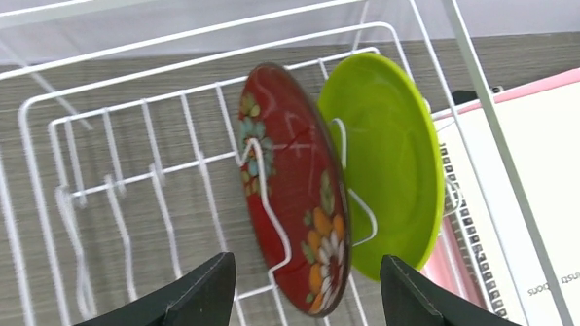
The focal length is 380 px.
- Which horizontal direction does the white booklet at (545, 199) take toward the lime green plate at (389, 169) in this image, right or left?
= left
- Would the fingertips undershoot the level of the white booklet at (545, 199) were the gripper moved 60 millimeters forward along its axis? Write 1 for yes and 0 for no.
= 1
